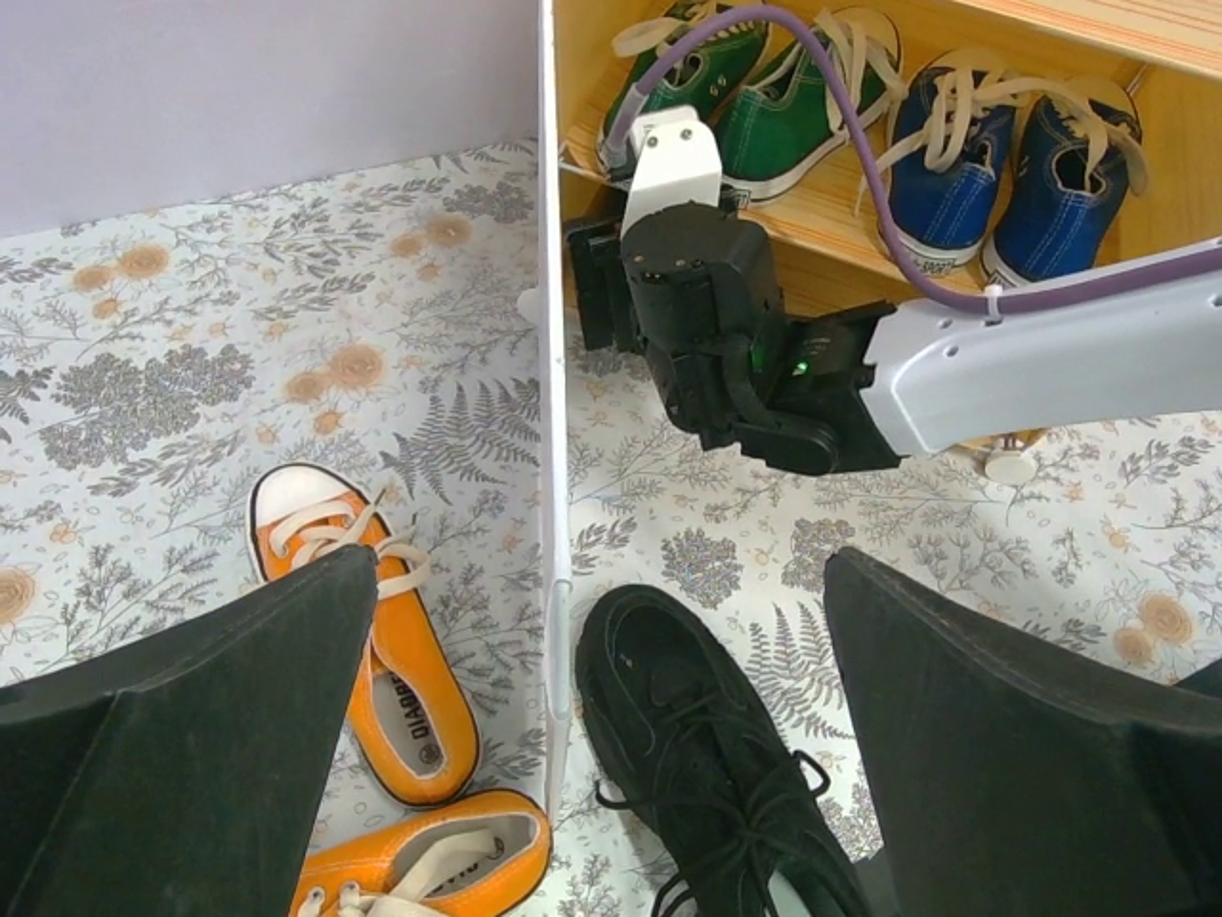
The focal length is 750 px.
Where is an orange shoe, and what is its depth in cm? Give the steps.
Location: (472, 858)
Opposite edges: (321, 853), (548, 853)
Span in the image = 548 − 321 = 227 px
Real span ≈ 11.5 cm
Distance = focal length × real span / span in the image = 750 × 11.5 / 227 = 38.0 cm
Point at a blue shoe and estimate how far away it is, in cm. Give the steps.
Location: (1079, 151)
Opposite edges: (1018, 170), (1119, 204)
Span in the image = √((1119 − 1018)² + (204 − 170)²) = 107 px
Real span ≈ 6.2 cm
Distance = focal length × real span / span in the image = 750 × 6.2 / 107 = 43.5 cm
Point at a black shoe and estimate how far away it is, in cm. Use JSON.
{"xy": [694, 753], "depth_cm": 39.6}
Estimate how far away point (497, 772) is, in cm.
45.1
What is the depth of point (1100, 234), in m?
0.45
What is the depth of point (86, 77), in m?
0.56
